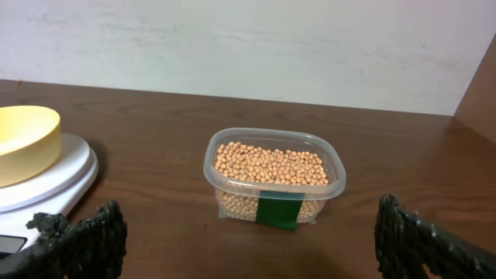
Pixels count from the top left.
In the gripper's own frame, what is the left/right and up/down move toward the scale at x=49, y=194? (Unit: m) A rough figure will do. The alignment correction needed for the scale at x=49, y=194 in the gripper's frame is 0.21 m to the left and 0.09 m down.
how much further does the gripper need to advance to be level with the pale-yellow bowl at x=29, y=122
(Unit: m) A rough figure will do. 0.22 m along the approach axis.
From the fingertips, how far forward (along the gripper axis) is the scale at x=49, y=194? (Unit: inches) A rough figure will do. Estimated 6 in.
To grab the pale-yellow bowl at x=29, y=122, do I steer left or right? The answer is left.
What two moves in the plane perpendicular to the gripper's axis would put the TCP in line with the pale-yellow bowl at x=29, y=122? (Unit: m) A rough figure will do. It's 0.28 m to the left and 0.04 m down in the gripper's frame.
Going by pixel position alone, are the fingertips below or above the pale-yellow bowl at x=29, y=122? In the image, the fingertips are below the pale-yellow bowl at x=29, y=122.
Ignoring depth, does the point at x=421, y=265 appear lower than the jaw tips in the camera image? Yes.
